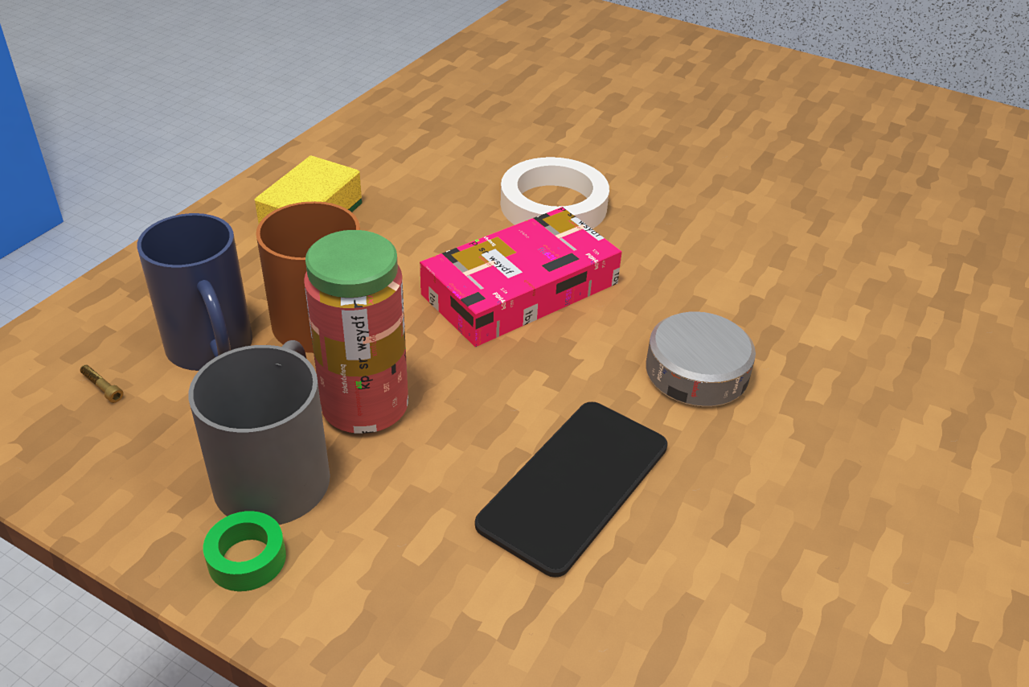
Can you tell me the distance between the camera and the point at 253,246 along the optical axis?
0.925 meters

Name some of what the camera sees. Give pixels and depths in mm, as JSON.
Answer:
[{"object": "jar", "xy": [358, 330], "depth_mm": 675}, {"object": "mug", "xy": [195, 288], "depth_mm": 742}]

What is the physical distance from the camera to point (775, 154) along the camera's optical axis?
3.574 ft

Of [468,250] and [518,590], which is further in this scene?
[468,250]

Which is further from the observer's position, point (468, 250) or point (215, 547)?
point (468, 250)

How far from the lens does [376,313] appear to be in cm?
67.1

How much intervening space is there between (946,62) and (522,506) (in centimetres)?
247.5

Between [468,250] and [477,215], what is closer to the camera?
[468,250]

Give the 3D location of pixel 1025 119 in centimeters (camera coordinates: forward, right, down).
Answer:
(117.2, 61.0, -26.7)

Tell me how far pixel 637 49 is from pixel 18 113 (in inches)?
54.54

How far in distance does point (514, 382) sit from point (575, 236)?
0.169 metres

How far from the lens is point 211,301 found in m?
0.726

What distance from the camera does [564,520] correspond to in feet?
2.243

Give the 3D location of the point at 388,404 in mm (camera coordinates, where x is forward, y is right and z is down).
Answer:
(733, -94, 45)

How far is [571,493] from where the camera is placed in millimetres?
702

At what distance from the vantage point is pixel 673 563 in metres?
0.670

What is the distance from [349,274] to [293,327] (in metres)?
0.163

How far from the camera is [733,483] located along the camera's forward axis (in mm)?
725
